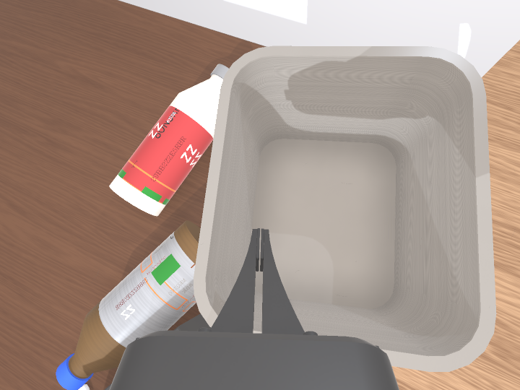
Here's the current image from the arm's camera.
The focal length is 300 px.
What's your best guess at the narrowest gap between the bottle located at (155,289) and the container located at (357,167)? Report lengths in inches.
0.2
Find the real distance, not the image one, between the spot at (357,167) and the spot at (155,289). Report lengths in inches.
9.3
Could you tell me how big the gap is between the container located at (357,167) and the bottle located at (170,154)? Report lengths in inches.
1.7
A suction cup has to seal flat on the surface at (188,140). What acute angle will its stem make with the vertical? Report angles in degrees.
45
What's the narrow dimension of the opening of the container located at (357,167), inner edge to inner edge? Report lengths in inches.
5.8
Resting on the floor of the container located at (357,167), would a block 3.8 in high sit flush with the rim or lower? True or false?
True.
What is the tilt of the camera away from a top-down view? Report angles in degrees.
14
